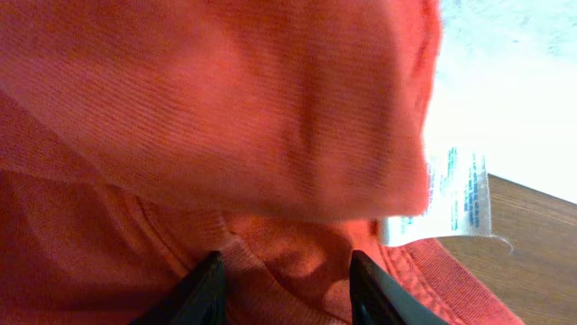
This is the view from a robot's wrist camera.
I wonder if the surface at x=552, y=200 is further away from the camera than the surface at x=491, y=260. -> yes
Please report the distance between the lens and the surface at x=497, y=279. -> about 26.1 cm
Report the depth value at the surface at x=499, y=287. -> about 26.0 cm
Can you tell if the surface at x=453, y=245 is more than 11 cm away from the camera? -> yes
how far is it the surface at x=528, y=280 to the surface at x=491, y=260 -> about 4.6 cm
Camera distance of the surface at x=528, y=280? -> about 27.3 cm
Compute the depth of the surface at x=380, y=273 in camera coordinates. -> about 7.4 cm
